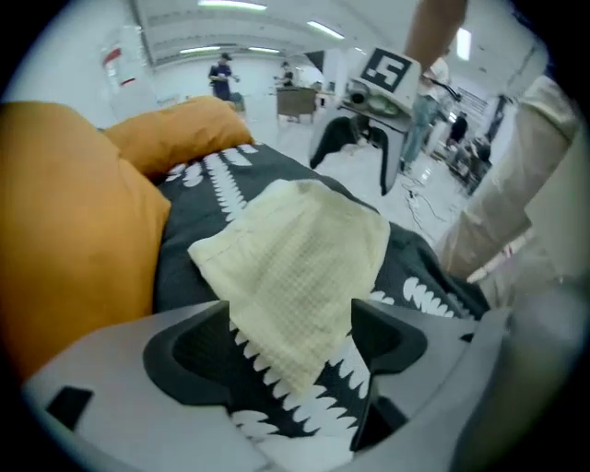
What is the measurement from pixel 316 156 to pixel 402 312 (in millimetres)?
216

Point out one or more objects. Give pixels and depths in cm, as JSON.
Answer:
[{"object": "shorts", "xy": [296, 268], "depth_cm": 17.4}]

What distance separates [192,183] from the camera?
0.969 feet

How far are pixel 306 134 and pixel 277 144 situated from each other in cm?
79.5

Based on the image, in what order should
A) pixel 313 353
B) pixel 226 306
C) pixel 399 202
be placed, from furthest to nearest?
pixel 399 202, pixel 313 353, pixel 226 306

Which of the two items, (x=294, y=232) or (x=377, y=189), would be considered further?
(x=377, y=189)

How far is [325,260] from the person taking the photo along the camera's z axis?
18.1cm

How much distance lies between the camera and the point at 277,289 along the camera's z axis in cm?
16.2

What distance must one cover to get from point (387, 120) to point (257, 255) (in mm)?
254

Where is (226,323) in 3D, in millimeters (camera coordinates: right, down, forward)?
(-39, 52, 69)

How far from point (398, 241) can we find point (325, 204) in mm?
157

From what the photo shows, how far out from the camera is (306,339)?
0.132 m

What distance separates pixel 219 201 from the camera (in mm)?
259

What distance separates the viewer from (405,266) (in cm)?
19.3

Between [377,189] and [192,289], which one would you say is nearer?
[192,289]

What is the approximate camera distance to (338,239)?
198 millimetres

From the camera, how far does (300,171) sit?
0.372 metres

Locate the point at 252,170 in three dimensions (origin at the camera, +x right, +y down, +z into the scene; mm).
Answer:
(-106, -166, 332)
